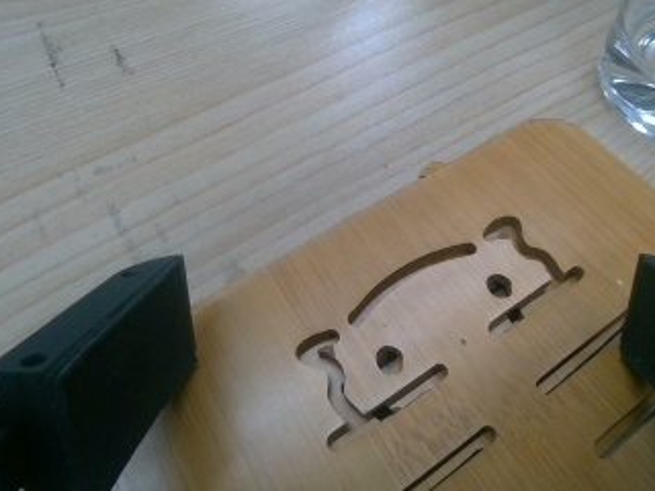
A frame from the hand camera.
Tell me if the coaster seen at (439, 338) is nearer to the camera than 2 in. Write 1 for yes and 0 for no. 0
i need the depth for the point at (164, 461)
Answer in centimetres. 8.9 cm.
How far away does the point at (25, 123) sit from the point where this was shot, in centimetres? 15.1 cm.
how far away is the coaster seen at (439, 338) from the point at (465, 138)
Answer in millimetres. 69 mm.
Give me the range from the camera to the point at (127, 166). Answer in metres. 0.139 m.
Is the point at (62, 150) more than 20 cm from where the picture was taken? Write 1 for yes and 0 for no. 0
